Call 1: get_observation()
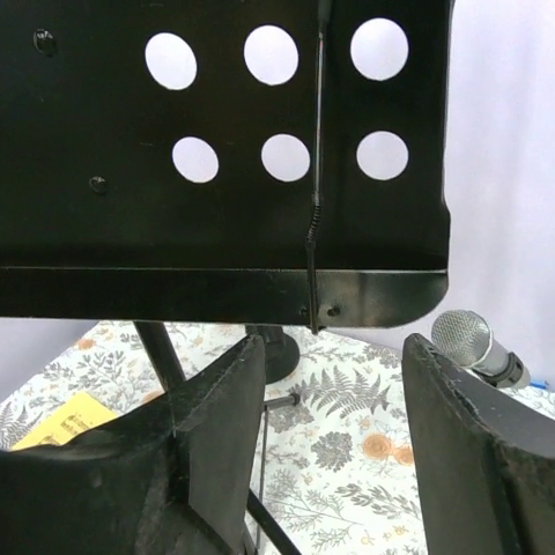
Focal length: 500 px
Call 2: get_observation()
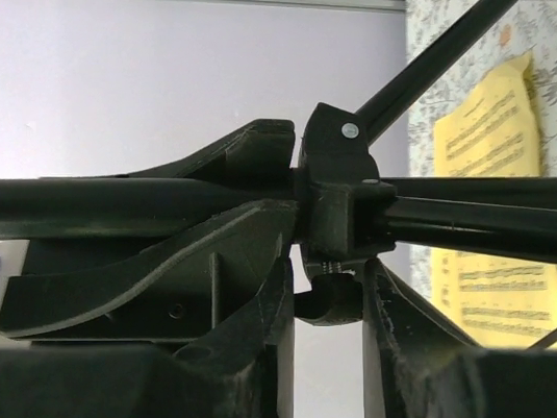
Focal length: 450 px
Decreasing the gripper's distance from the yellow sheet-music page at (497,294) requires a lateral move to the right.
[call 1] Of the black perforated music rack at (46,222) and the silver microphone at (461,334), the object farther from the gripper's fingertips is the silver microphone.
